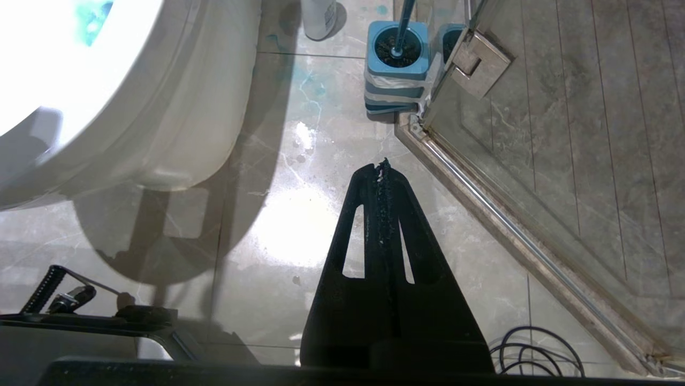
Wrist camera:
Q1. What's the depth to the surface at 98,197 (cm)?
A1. 68.6 cm

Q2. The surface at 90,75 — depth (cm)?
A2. 29.9 cm

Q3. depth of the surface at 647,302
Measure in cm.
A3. 49.0 cm

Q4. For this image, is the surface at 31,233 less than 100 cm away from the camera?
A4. Yes

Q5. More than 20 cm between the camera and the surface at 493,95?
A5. Yes

